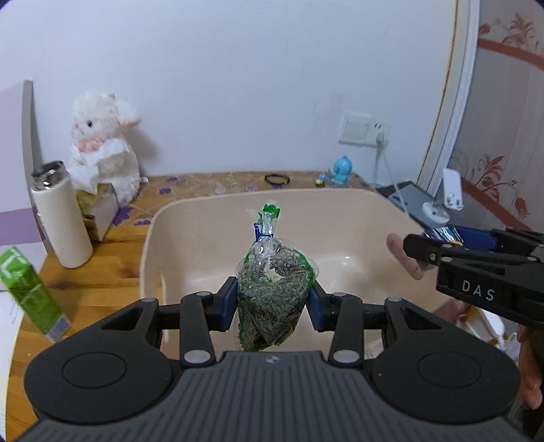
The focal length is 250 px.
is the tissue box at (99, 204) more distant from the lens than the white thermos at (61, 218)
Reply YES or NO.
YES.
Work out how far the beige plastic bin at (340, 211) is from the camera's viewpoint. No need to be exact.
35 cm.
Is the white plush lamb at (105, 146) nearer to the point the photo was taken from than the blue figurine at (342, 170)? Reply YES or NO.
YES.
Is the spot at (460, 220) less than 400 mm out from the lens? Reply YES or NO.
NO.
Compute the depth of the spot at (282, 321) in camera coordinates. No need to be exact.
13 cm.
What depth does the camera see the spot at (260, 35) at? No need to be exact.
44 cm.
